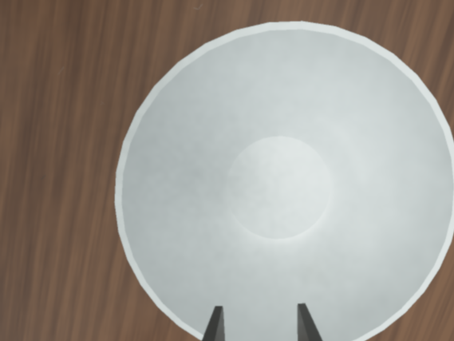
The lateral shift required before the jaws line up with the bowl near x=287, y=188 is 1.8 centimeters right.
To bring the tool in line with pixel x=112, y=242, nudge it left.
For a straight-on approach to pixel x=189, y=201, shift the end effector 4.0 centimeters left and 2.2 centimeters up.
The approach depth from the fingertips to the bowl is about 9.9 centimeters.
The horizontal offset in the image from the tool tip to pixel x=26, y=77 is 13.4 centimeters left.
